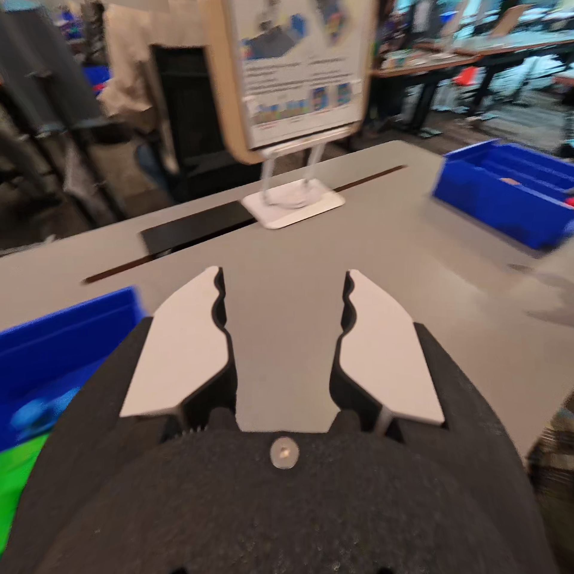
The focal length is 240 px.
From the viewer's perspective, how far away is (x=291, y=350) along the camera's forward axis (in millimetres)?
365

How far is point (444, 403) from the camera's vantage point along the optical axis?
63 millimetres

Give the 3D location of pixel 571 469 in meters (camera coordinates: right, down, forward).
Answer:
(0.384, 0.246, 0.325)

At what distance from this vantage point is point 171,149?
1.112m

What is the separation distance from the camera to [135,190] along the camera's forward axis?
2.106 m

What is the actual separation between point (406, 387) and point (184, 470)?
5.7 centimetres

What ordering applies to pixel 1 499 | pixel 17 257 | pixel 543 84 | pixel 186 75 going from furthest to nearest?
pixel 543 84
pixel 186 75
pixel 17 257
pixel 1 499

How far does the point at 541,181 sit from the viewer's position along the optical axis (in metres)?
0.600

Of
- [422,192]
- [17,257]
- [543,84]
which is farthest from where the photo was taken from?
[543,84]

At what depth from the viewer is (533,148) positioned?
8.717 feet

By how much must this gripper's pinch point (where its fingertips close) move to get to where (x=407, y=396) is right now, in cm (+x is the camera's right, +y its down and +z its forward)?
(3.3, 3.9, -7.9)

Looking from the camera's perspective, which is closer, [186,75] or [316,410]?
[316,410]

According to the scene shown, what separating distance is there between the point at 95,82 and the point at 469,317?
2997mm

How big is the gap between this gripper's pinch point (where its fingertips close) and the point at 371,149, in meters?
0.917

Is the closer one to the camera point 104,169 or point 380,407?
point 380,407

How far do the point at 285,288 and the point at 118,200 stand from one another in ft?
7.255

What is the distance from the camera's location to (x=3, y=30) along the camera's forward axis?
26.80 inches

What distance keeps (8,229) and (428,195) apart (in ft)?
8.741

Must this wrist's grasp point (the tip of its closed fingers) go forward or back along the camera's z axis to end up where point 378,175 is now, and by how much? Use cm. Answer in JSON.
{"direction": "forward", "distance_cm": 59.2}

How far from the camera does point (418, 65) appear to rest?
2.064m

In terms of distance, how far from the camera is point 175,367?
2.78 inches

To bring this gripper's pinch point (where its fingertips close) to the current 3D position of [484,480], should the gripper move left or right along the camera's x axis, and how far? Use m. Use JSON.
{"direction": "right", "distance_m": 0.041}

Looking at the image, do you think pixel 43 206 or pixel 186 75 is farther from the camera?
pixel 43 206

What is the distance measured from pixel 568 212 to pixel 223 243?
2.169ft

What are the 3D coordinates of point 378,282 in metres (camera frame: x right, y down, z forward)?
(0.171, -0.008, 0.454)

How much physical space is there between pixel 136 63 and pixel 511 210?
52.36 inches

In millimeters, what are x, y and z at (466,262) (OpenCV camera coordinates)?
(365, -51, 491)
